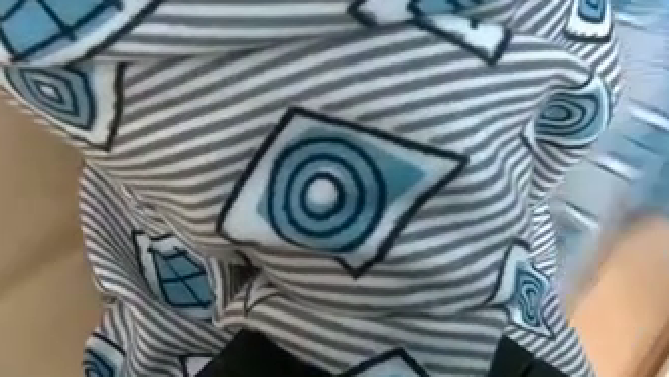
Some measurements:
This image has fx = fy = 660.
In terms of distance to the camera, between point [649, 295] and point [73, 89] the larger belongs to point [649, 295].
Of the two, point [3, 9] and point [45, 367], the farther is point [45, 367].
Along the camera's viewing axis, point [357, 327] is 6 cm out.
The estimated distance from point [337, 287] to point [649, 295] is 28 cm.
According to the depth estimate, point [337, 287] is 6 cm from the camera.
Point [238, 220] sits 6 cm from the camera.
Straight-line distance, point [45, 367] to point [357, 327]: 10 cm.
